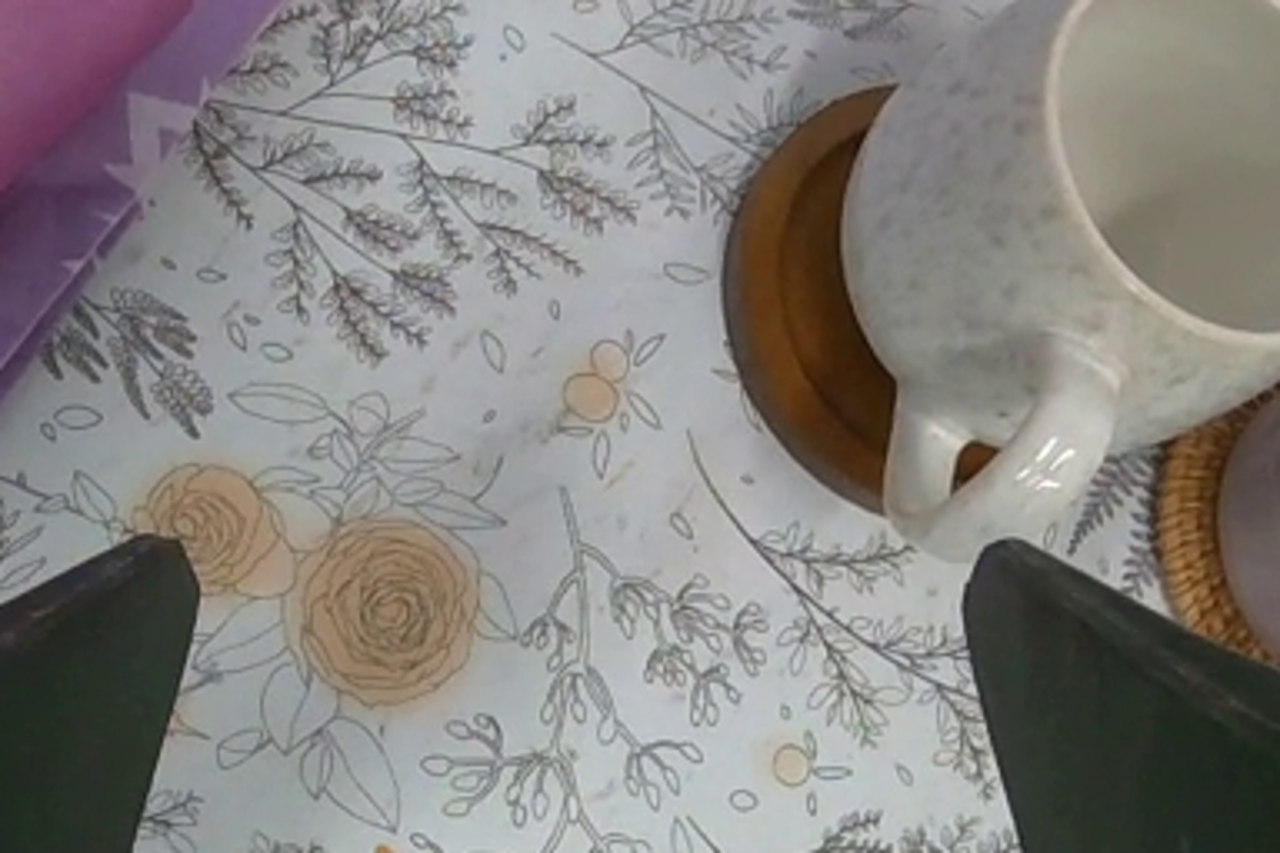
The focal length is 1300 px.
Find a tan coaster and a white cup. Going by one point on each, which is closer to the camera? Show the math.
Tan coaster: pixel (1188, 478), depth ≈ 32.3 cm
White cup: pixel (1035, 218), depth ≈ 22.7 cm
Depths: 22.7 < 32.3
Answer: white cup
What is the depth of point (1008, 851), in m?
0.30
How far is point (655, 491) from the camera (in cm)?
29.1
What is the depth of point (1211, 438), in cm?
32.7
